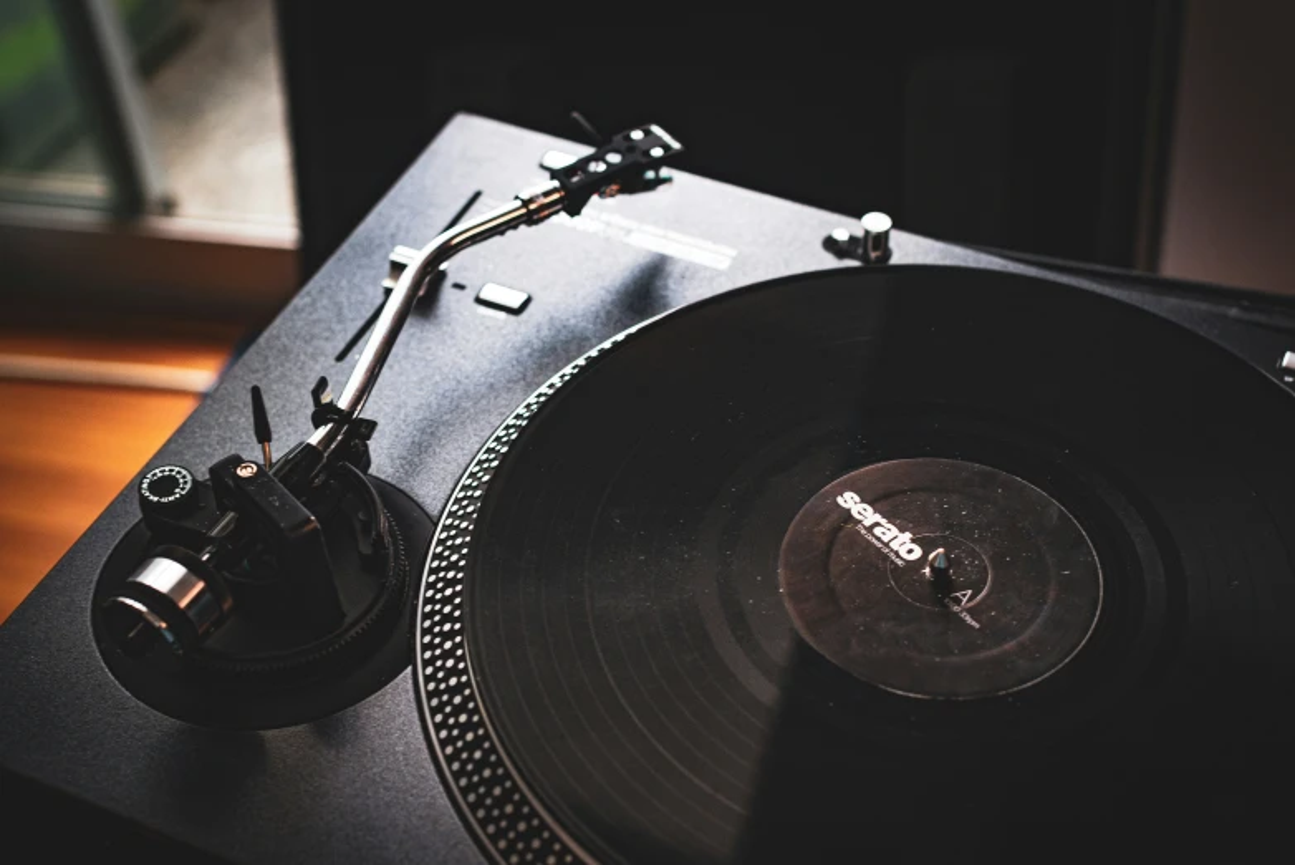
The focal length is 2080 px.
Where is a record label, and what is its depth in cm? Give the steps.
Position in the image: (941, 579)
Edges: (782, 559), (1100, 599)
Apparent span = sqrt((1100 - 782)^2 + (599 - 559)^2) = 321 px
Physical span ≈ 9.9 cm
Distance from the camera = focal length * physical span / apparent span = 2080 * 9.9 / 321 = 64.1 cm
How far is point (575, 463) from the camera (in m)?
0.660
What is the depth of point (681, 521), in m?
0.648
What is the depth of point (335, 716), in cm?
62.8
